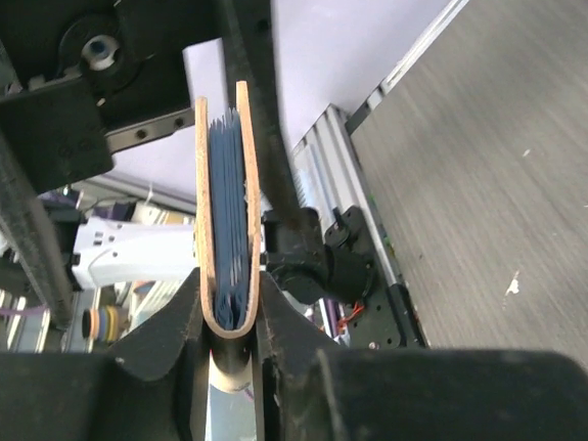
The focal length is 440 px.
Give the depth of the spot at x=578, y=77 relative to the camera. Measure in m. 0.402 meters
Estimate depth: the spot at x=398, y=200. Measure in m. 0.541 meters
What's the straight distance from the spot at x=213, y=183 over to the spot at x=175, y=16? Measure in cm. 9.9 centimeters
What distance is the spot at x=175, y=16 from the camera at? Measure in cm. 17.7 centimeters
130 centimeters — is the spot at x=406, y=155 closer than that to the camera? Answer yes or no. yes
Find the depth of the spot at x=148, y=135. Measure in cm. 21.3 centimeters
